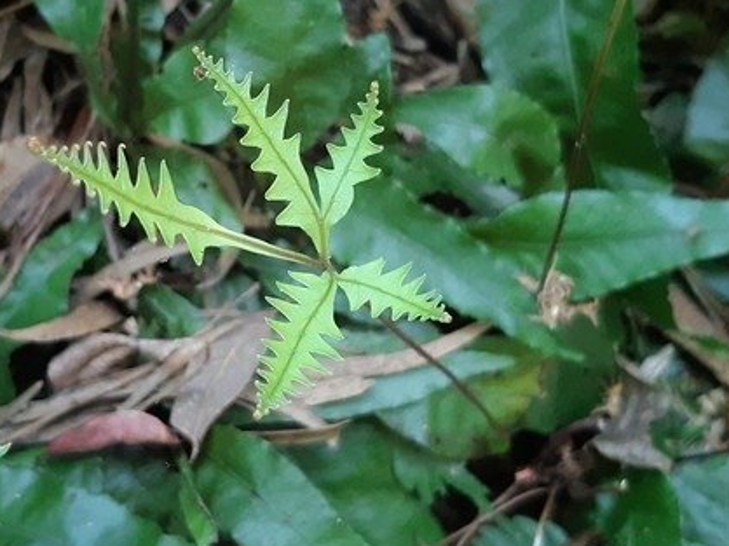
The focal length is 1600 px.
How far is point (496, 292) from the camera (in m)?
0.445
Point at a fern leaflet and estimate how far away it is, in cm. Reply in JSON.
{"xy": [149, 203], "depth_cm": 30.3}
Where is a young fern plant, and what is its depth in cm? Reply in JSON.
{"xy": [297, 210], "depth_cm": 31.3}
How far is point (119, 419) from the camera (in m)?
0.432
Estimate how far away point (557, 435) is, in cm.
47.3
